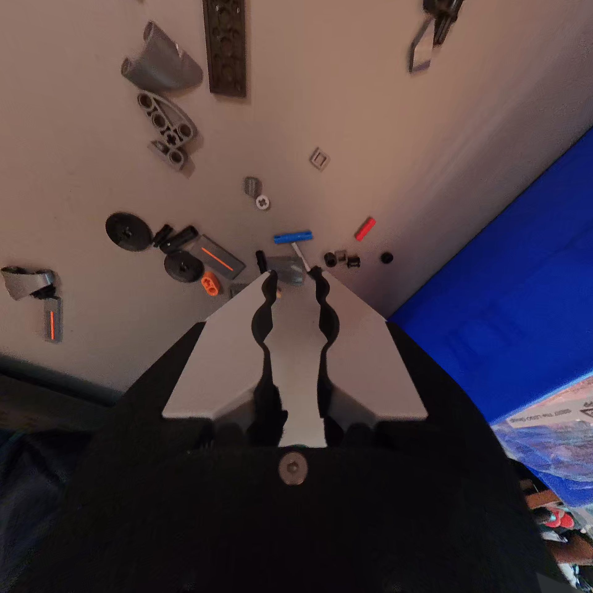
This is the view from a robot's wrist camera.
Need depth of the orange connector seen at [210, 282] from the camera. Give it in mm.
About 170 mm from the camera.
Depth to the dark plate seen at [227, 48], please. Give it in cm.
Approximately 11 cm.
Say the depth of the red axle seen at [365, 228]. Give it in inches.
Estimated at 6 in.
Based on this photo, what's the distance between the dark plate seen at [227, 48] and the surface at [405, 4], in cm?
They're about 8 cm apart.
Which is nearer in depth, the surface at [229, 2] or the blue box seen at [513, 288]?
The surface at [229, 2] is closer to the camera.
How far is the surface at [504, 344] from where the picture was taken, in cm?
It's 12 cm away.
